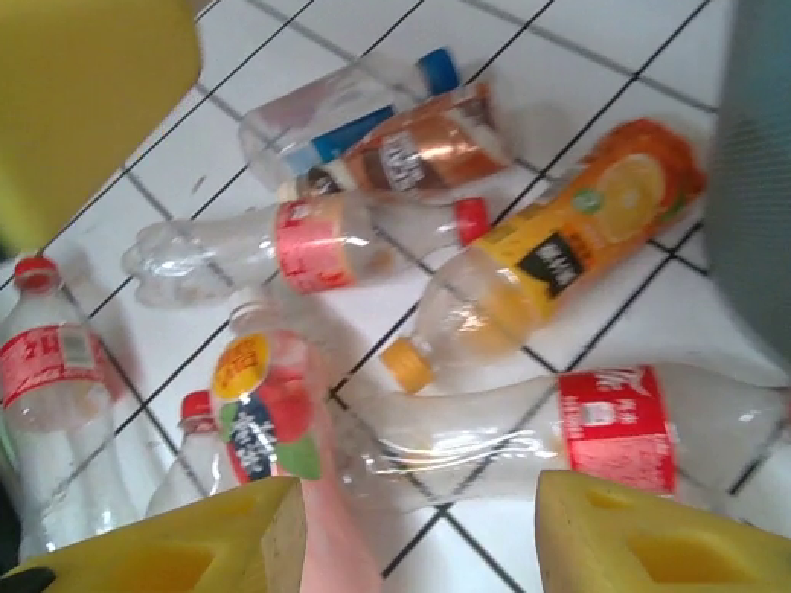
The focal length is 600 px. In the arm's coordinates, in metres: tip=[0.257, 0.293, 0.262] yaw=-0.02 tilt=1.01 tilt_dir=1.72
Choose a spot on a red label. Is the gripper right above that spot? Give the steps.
Red label: at (613, 412)
Spot straight below the gripper: (545, 588)
Offset right in the picture ≈ 0.044 m
Offset up in the picture ≈ 0.067 m
Picture right, in the arm's axes = (cos(yaw), sin(yaw)) = (cos(-0.02), sin(-0.02)) = (1.000, -0.020)
Picture up, in the arm's axes = (-sin(yaw), cos(yaw)) = (0.020, 1.000)
Move = offset right × picture right + offset up × picture up = 0.044 × (1.000, -0.020) + 0.067 × (0.020, 1.000) = (0.045, 0.066) m
New position = tip + move = (0.257, 0.293) + (0.045, 0.066) = (0.302, 0.359) m
Length of the move = √(0.045² + 0.066²) = 0.080 m
Lined up (within 0.02 m)? 0.080 ≥ 0.02, so no
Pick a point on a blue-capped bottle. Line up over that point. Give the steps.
Blue-capped bottle: at (299, 131)
Spot straight below the gripper: (545, 588)
Offset right in the picture ≈ -0.131 m
Offset up in the picture ≈ 0.288 m
Picture right, in the arm's axes = (cos(yaw), sin(yaw)) = (cos(-0.02), sin(-0.02)) = (1.000, -0.020)
Picture up, in the arm's axes = (-sin(yaw), cos(yaw)) = (0.020, 1.000)
Move = offset right × picture right + offset up × picture up = -0.131 × (1.000, -0.020) + 0.288 × (0.020, 1.000) = (-0.125, 0.291) m
New position = tip + move = (0.257, 0.293) + (-0.125, 0.291) = (0.132, 0.584) m
Length of the move = √((-0.125)² + 0.291²) = 0.317 m
Lined up before the move (within 0.02 m)? 0.317 ≥ 0.02, so no
